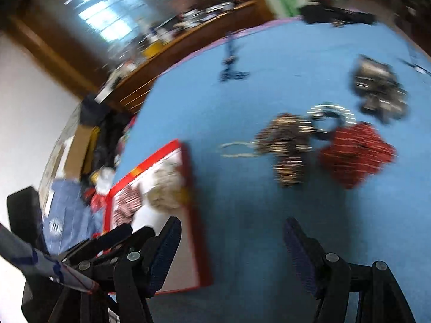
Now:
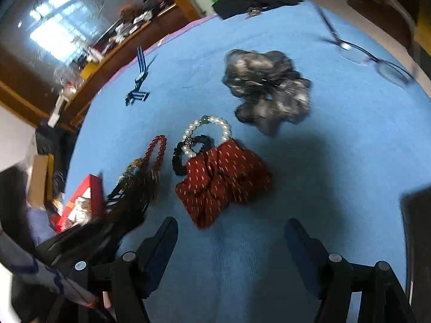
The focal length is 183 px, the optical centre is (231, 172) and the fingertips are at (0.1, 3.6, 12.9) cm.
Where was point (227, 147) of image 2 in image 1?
[366, 126]
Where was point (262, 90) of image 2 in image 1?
[381, 91]
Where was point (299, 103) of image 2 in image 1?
[403, 106]
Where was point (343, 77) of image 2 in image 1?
[423, 95]
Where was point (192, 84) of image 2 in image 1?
[299, 74]
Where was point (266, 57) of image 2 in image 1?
[384, 67]
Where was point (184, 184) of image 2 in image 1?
[333, 150]
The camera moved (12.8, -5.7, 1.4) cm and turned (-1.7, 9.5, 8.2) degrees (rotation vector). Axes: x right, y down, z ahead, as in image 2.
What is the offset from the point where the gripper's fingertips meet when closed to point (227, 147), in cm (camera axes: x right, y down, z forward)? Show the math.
Match in image 1: (366, 126)
Lens distortion: too large to triangulate
Depth ≈ 18.0 cm
Right of the camera = (x - centre x) * depth / focal length = (227 - 231) * 18.0 / 183 = -0.4 cm
Down from the camera = (y - centre y) * depth / focal length = (147 - 172) * 18.0 / 183 = -2.5 cm
From the fingertips = (right, down, depth) - fingertips = (-0.4, -2.5, 18.0) - (0.1, 3.6, 12.9) = (-0.5, -6.1, 5.1) cm
If I closed now, would that point be between the fingertips? no
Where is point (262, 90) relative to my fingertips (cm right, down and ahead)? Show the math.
Match in image 1: (381, 91)
Lens distortion: too large to triangulate
Depth ≈ 17.9 cm
Right of the camera ≈ 3.3 cm
Down from the camera ≈ -8.7 cm
From the fingertips = (right, down, depth) - fingertips = (3.3, -8.7, 17.9) - (0.1, 3.6, 12.9) = (3.2, -12.3, 5.0) cm
If I closed now, would that point be between the fingertips? no
